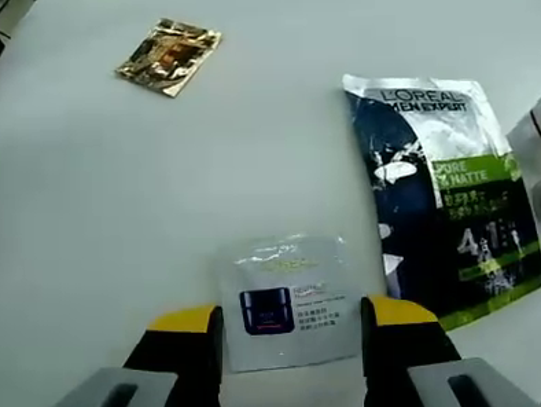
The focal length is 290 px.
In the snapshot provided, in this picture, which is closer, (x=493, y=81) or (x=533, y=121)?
(x=533, y=121)

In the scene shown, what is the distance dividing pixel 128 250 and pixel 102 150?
0.070 m

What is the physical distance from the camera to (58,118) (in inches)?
6.92

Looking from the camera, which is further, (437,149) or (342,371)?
(437,149)

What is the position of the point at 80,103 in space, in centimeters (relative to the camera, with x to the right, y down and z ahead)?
(-14.8, -7.0, 17.8)

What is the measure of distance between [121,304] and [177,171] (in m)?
0.082

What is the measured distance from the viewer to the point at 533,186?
0.478ft

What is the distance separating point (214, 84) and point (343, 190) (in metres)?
0.107

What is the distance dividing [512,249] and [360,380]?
0.120 meters

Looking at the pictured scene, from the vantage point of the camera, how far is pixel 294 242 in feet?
0.476

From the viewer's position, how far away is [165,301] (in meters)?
0.138

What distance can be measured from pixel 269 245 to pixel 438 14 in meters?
0.265

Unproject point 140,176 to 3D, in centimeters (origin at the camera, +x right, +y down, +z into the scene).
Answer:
(-7.7, -1.4, 15.9)

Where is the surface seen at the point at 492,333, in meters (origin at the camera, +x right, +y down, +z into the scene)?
(0.128, 0.083, 0.122)

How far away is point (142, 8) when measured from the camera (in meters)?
0.210

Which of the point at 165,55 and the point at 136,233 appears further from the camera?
the point at 165,55

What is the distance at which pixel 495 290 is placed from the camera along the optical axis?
0.419ft

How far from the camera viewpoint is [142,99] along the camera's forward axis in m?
0.175

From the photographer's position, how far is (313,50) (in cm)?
18.3

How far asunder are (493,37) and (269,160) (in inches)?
10.70

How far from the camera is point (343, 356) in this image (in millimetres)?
127
